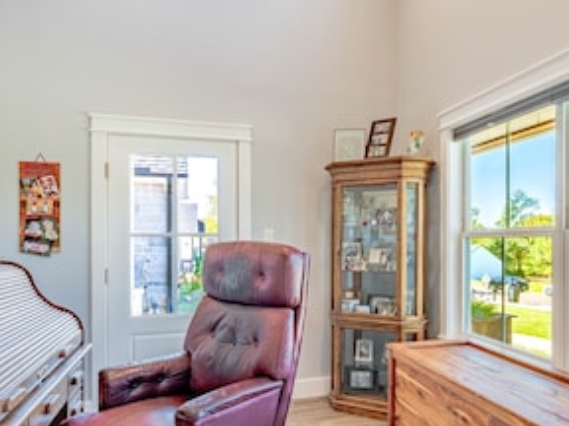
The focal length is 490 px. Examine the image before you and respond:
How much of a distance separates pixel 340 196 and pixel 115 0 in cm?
205

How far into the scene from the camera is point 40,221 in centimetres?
354

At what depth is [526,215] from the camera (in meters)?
2.58

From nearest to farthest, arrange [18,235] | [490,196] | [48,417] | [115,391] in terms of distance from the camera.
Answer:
[48,417] < [115,391] < [490,196] < [18,235]

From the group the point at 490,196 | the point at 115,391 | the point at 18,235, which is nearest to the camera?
the point at 115,391

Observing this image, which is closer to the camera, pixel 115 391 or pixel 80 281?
pixel 115 391

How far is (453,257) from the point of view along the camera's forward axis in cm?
319

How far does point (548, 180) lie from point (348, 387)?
2.12m

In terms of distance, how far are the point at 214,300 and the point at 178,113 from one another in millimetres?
1720

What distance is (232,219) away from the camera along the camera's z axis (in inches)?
149

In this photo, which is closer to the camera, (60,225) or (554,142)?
(554,142)

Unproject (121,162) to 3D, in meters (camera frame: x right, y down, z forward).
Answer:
(-1.10, -0.32, 3.66)

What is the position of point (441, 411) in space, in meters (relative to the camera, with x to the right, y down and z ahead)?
(0.74, 0.93, 2.12)

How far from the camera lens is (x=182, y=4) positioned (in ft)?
12.6

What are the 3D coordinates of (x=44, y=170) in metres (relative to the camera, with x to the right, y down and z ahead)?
(-1.56, -0.25, 3.57)

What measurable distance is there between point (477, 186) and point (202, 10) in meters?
2.35

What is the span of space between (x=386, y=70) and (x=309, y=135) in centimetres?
88

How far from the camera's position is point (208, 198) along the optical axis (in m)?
3.80

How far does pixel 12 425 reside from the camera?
1352 mm

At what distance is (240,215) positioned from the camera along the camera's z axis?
378 cm

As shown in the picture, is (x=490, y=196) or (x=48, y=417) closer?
(x=48, y=417)

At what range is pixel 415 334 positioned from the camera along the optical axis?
3.32 meters

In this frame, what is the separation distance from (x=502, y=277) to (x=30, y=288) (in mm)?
2539
